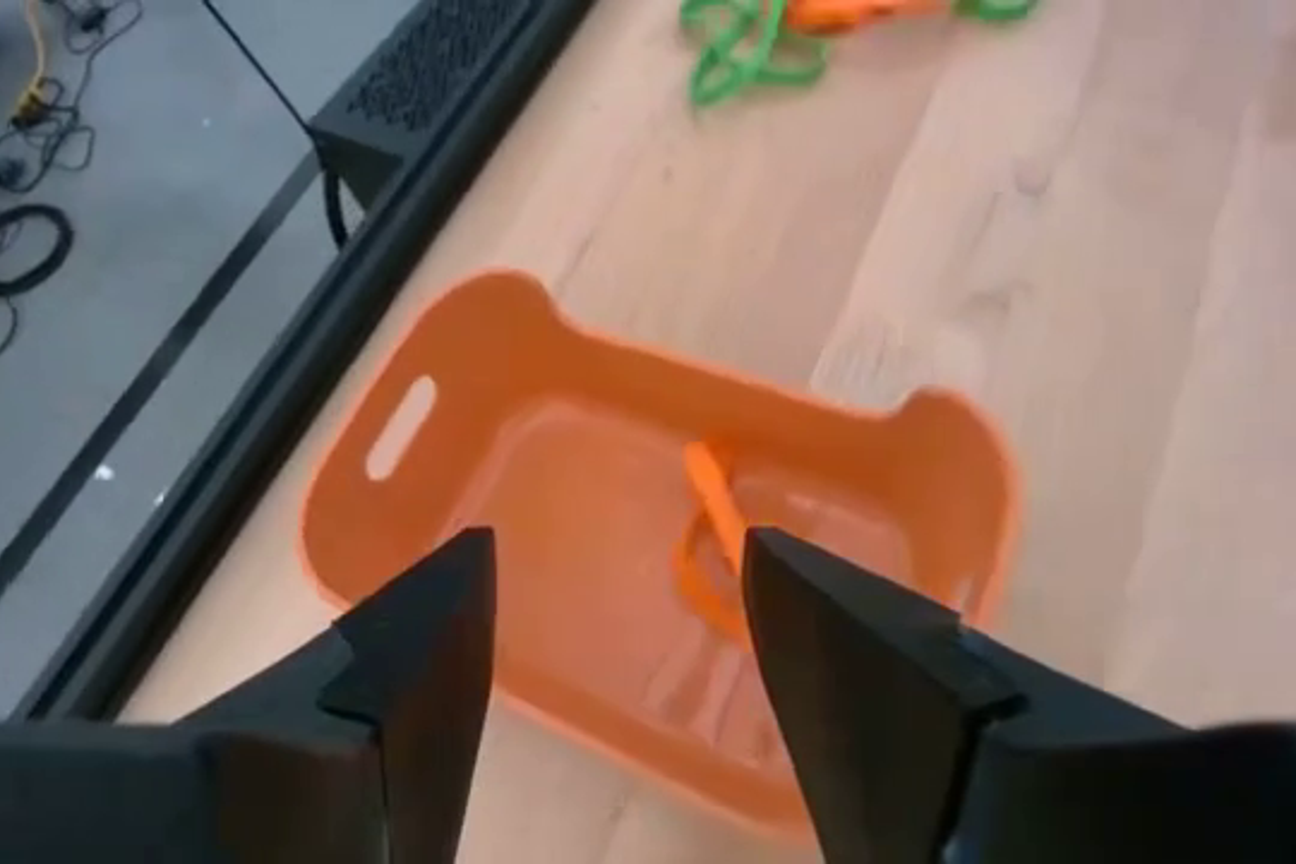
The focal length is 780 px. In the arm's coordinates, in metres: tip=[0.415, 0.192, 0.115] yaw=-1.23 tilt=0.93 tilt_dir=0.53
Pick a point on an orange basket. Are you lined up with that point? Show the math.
Orange basket: pixel (529, 421)
Spot straight below the gripper: (697, 733)
Gap right in the image ≈ -0.045 m
Gap up in the image ≈ 0.098 m
Image right, in the arm's axes = (cos(yaw), sin(yaw)) = (cos(-1.23), sin(-1.23)) = (0.334, -0.942)
Image up, in the arm's axes = (-sin(yaw), cos(yaw)) = (0.942, 0.334)
Move = gap right × image right + gap up × image up = -0.045 × (0.334, -0.942) + 0.098 × (0.942, 0.334) = (0.077, 0.075) m
Target = tip + move = (0.415, 0.192) + (0.077, 0.075) = (0.492, 0.267) m
Distance to move = √(0.077² + 0.075²) = 0.107 m
Lined up (within 0.02 m)? 0.107 ≥ 0.02, so no
